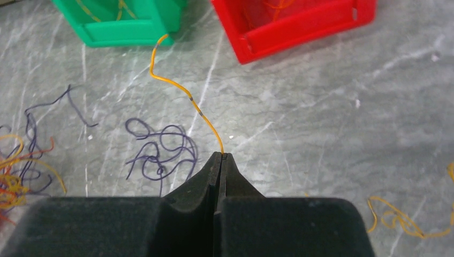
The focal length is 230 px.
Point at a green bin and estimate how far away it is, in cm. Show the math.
Position in the image: (109, 22)
Edge pixels: (69, 23), (179, 23)
Apparent size = 179 - 69 = 110 px
Physical size ≈ 12.2 cm
Depth = focal length · physical size / apparent size = 230 · 12.2 / 110 = 25.5 cm
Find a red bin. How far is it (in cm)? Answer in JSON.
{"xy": [269, 25], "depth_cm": 20.1}
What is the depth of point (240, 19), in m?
0.216
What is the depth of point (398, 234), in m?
0.208
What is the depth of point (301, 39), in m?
0.205
